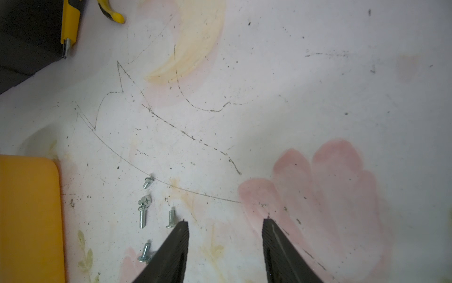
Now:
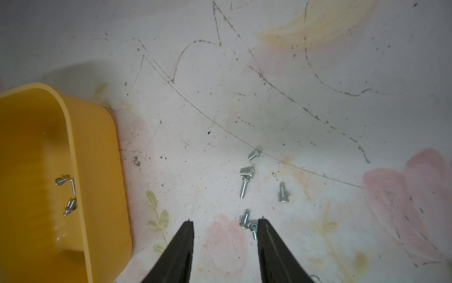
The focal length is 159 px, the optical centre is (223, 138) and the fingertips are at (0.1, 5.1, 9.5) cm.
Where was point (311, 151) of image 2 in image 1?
[192, 171]
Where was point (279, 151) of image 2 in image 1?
[168, 175]
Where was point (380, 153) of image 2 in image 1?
[248, 162]
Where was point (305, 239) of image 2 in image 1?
[198, 270]
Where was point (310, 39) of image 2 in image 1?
[180, 72]
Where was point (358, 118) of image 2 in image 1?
[224, 132]
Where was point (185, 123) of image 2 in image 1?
[102, 162]
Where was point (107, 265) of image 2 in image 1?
out of view
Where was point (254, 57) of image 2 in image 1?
[144, 96]
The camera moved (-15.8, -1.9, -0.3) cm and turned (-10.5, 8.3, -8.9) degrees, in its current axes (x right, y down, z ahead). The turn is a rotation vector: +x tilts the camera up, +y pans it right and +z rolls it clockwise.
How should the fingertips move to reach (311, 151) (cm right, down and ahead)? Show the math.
Same point in image 1: (192, 171)
Lens distortion: small
Corrected for the turn = (192, 171) rotated by (10.5, -8.3, 8.9) degrees = (165, 135)
Parallax in x = 165 - 311 = -146 px
Pixels from centre = 165 - 223 = -58 px
Depth = (focal length · move right - pixels from centre · move ahead) / parallax = (159 · (-15.8) - (-58) · (-0.3)) / (-146) = (-2512.2 - 17.4) / (-146) = -2529.6 / (-146) = 17.3 cm
Right of the camera = (x - centre x) · depth / focal length = (311 - 223) · 17.3 / 159 = 9.6 cm
Down from the camera = (y - centre y) · depth / focal length = (151 - 138) · 17.3 / 159 = 1.4 cm
From the fingertips = (right, down, depth) - fingertips = (9.6, 1.4, 17.3) - (0.1, 5.1, 9.5) = (9.5, -3.7, 7.8) cm
Is that point where the fingertips would close? no
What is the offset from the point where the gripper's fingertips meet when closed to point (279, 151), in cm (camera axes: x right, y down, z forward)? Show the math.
Same point in image 1: (168, 175)
Lens distortion: small
Corrected for the turn = (168, 175) rotated by (10.5, -8.3, 8.9) degrees = (139, 136)
Parallax in x = 139 - 279 = -140 px
Pixels from centre = 139 - 223 = -84 px
Depth = (focal length · move right - pixels from centre · move ahead) / parallax = (159 · (-15.8) - (-84) · (-0.3)) / (-140) = (-2512.2 - 25.2) / (-140) = -2537.4 / (-140) = 18.1 cm
Right of the camera ≈ 6.4 cm
Down from the camera ≈ 1.3 cm
From the fingertips = (right, down, depth) - fingertips = (6.4, 1.3, 18.1) - (0.1, 5.1, 9.5) = (6.3, -3.8, 8.6) cm
Is that point where the fingertips would close? no
